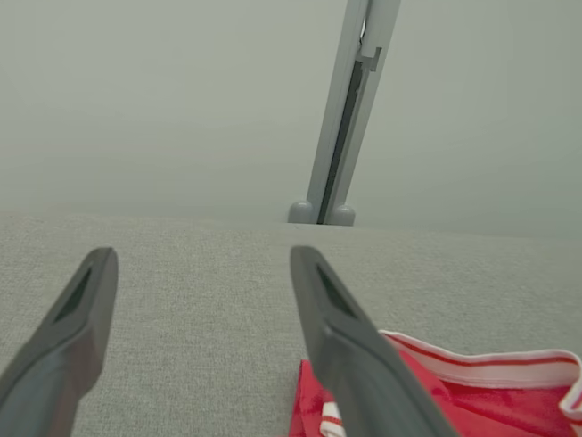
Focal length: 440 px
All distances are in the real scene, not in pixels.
Length of the straight line joining the spot at pixel 487,328 and the spot at pixel 413,9?
Answer:
About 50.4 cm apart.
does the spot at pixel 448,253 sit further than 25 cm away from the lens
Yes or no?
Answer:
Yes
Please tell me the depth of the spot at pixel 454,119 as seen from the camera.
Answer:
Its depth is about 75.7 cm.
How far away does the spot at pixel 487,328 sit from the point where this was shot?
Answer:
Roughly 34.0 cm.
distance from camera to the spot at pixel 422,45?
Answer:
I'd say 69.2 cm.
Compare the depth of the spot at pixel 140,335 and the spot at pixel 413,9; which is closer to the camera?
Answer:
The spot at pixel 140,335 is closer.
